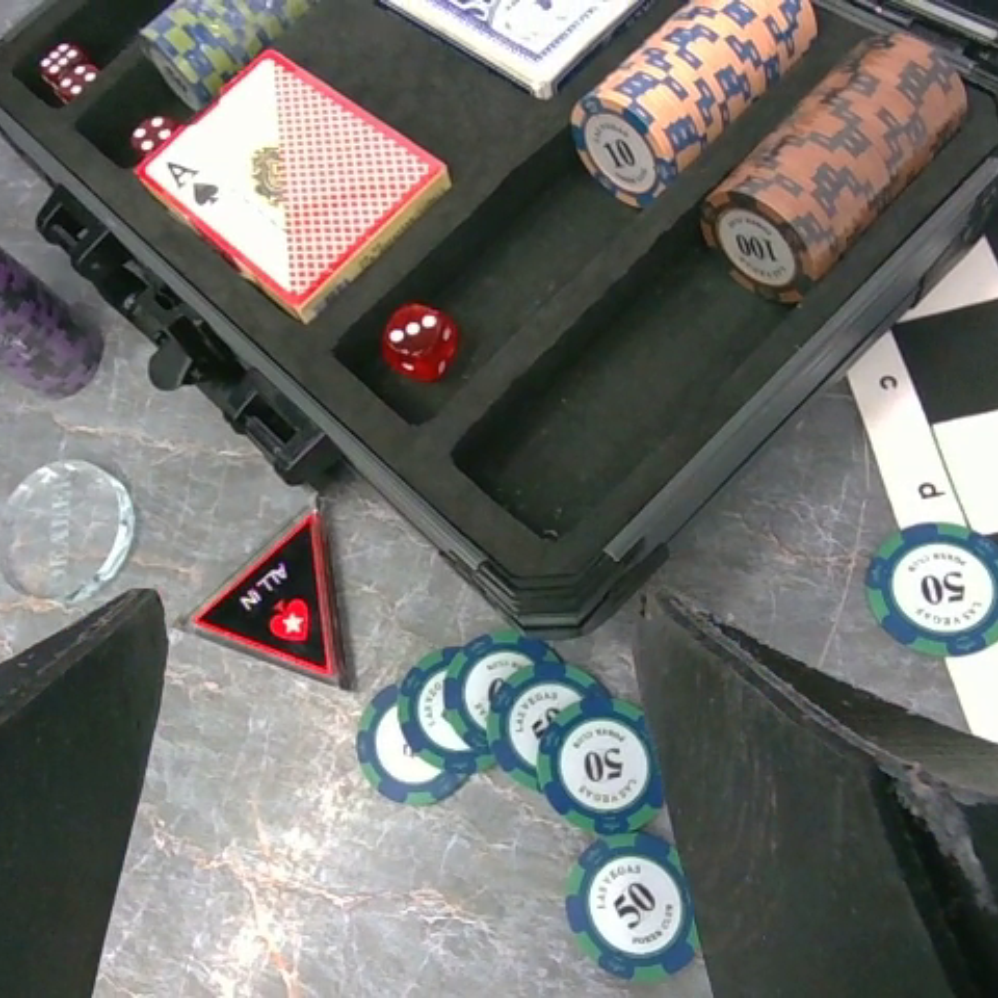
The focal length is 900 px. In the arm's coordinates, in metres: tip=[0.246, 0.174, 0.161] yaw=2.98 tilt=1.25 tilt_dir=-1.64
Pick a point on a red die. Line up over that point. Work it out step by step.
Red die: pixel (421, 337)
Going straight down, the gripper lands at: (529, 709)
Offset right in the image: about -0.020 m
Offset up in the image: about 0.104 m
Image right, in the arm's axes = (cos(yaw), sin(yaw)) = (cos(2.98), sin(2.98)) = (-0.987, 0.161)
Image up, in the arm's axes = (-sin(yaw), cos(yaw)) = (-0.161, -0.987)
Move = offset right * image right + offset up * image up = -0.020 * (-0.987, 0.161) + 0.104 * (-0.161, -0.987) = (0.003, -0.106) m
New position = tip + move = (0.246, 0.174) + (0.003, -0.106) = (0.249, 0.068) m
Length of the move = sqrt(0.003^2 + (-0.106)^2) = 0.106 m
Lined up before the move (within 0.02 m)? 0.106 >= 0.02, so no
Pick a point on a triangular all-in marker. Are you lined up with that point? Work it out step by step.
Triangular all-in marker: pixel (267, 614)
Going straight down, the gripper lands at: (529, 709)
Offset right in the image: about -0.091 m
Offset up in the image: about 0.036 m
Image right, in the arm's axes = (cos(yaw), sin(yaw)) = (cos(2.98), sin(2.98)) = (-0.987, 0.161)
Image up, in the arm's axes = (-sin(yaw), cos(yaw)) = (-0.161, -0.987)
Move = offset right * image right + offset up * image up = -0.091 * (-0.987, 0.161) + 0.036 * (-0.161, -0.987) = (0.084, -0.050) m
New position = tip + move = (0.246, 0.174) + (0.084, -0.050) = (0.330, 0.124) m
Length of the move = sqrt(0.084^2 + (-0.050)^2) = 0.098 m
Lined up (within 0.02 m)? 0.098 >= 0.02, so no
